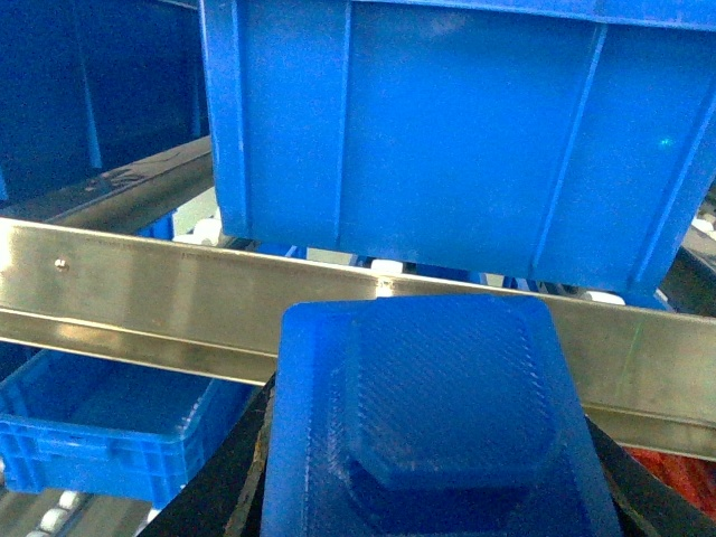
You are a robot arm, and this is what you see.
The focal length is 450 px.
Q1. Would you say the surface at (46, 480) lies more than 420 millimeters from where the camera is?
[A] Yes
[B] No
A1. A

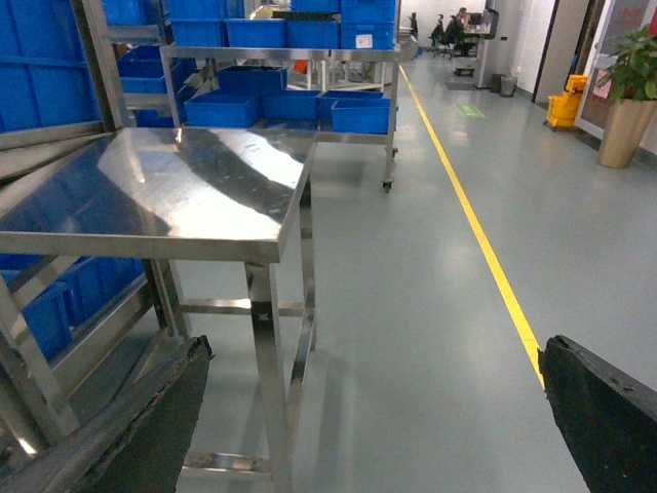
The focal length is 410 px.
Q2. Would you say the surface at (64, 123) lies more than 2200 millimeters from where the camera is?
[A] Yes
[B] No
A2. B

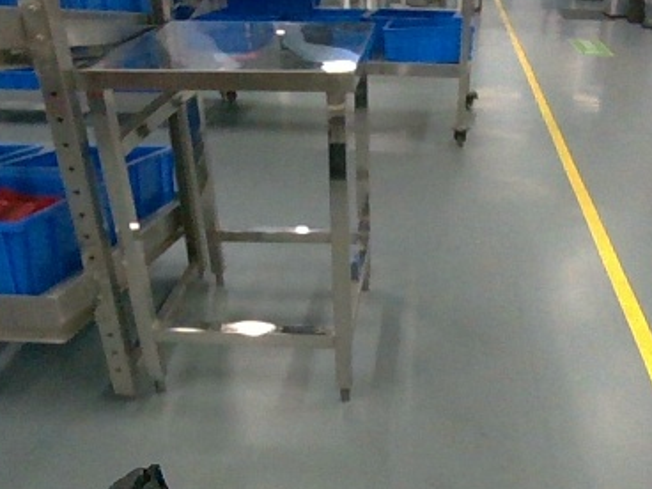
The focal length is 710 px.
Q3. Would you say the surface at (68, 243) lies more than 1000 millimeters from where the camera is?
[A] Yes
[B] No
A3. A

